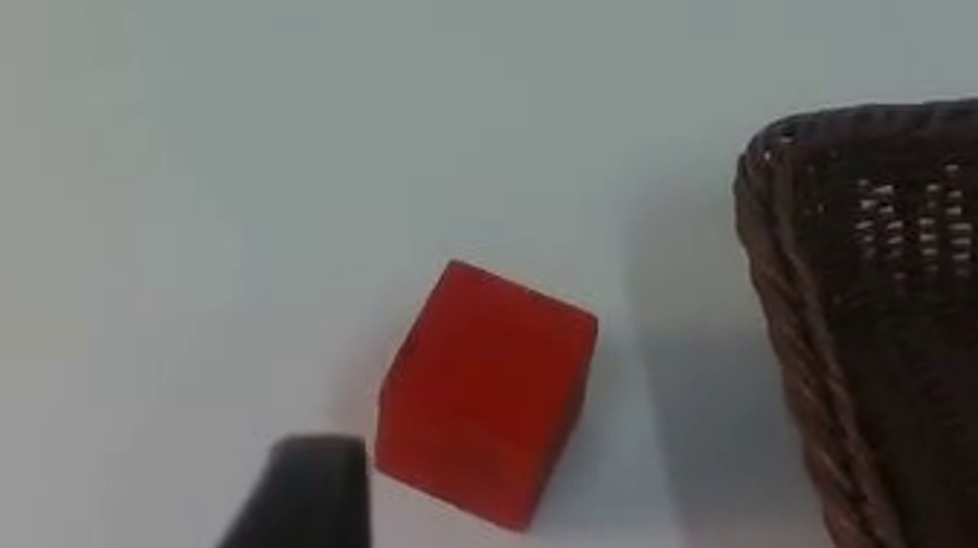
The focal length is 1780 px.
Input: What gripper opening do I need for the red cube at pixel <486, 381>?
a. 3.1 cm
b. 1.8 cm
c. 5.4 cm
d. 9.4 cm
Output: c
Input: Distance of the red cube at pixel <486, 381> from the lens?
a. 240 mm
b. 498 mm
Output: b
